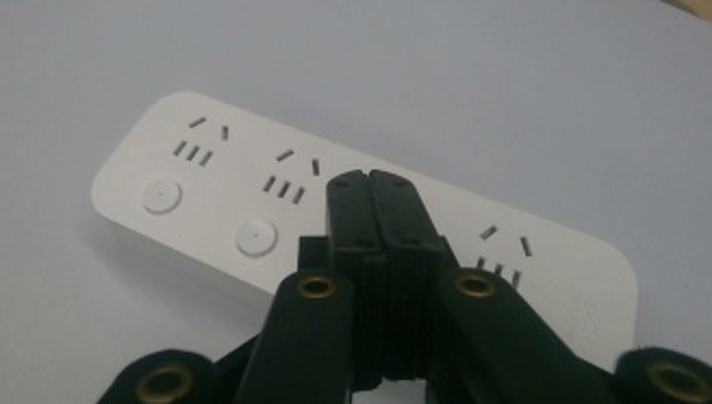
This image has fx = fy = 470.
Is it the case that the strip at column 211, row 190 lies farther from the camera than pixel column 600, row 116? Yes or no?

No

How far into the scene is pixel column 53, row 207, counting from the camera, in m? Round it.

Roughly 0.20 metres

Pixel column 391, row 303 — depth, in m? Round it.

Roughly 0.08 metres

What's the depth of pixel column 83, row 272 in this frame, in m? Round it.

Roughly 0.19 metres

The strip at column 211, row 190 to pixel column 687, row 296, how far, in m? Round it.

Roughly 0.20 metres

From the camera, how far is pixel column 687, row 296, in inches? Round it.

Roughly 8 inches

